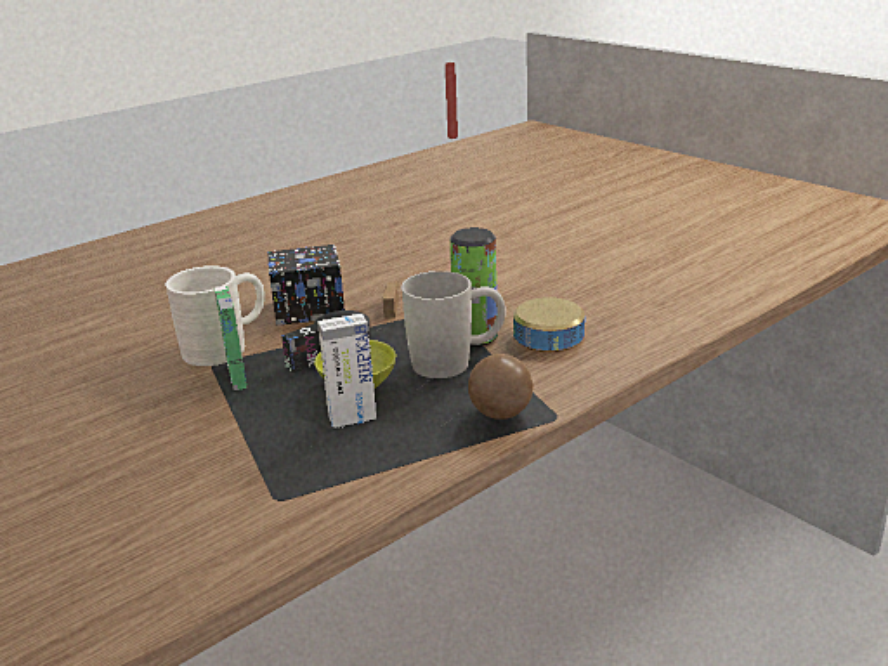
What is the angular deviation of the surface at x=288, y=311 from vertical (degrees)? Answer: 0 deg.
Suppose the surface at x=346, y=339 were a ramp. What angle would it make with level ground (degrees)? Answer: 90 deg.
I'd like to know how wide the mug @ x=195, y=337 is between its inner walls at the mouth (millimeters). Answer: 72 millimetres.
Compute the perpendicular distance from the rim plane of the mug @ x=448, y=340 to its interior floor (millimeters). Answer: 92 millimetres.
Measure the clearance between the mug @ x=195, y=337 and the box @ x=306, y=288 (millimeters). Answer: 11 millimetres.
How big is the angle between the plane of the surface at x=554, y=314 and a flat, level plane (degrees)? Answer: 0 deg.
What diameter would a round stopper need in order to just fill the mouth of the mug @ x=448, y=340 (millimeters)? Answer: 73 millimetres.
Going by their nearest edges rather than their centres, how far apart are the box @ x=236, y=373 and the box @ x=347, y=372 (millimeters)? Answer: 120 millimetres.
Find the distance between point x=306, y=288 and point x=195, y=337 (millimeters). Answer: 159 millimetres.
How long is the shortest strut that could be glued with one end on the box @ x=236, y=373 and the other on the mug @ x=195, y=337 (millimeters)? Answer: 7 millimetres.
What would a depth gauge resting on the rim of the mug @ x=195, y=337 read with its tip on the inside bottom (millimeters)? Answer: 89 millimetres.
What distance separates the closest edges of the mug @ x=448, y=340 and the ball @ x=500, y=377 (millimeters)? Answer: 59 millimetres.
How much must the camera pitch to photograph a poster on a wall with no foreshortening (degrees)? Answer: 27 deg.
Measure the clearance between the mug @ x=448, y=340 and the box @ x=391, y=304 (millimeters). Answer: 103 millimetres.
